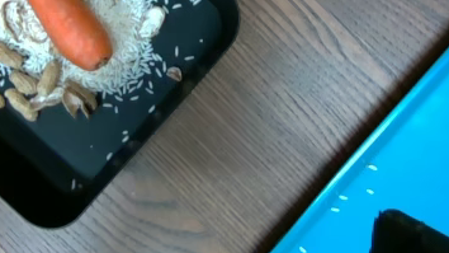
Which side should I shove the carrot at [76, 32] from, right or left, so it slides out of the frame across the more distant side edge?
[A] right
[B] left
[B]
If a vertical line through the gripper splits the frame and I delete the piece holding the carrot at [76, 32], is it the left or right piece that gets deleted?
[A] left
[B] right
[A]
